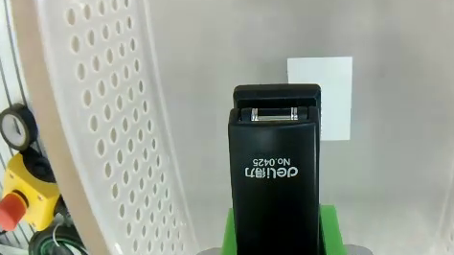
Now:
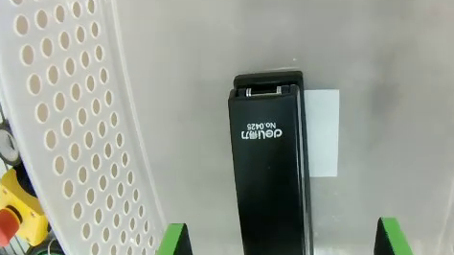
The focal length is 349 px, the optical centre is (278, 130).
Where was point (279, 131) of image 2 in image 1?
moved
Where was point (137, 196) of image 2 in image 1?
[163, 178]
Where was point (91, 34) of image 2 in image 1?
[126, 26]
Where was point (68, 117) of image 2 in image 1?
[108, 103]
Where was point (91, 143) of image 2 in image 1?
[127, 128]
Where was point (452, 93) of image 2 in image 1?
[451, 81]
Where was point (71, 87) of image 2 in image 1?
[110, 76]
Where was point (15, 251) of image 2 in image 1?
[18, 239]
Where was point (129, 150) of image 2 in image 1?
[158, 134]
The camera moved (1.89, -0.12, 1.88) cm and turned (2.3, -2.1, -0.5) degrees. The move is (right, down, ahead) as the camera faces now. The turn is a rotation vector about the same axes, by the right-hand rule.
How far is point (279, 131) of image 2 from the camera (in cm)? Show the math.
In image 1: it moved, so can't triangulate
Estimated depth ≈ 13.6 cm
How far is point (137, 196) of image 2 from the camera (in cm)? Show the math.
In image 1: (163, 178)
Lens distortion: too large to triangulate
Estimated depth ≈ 18.9 cm
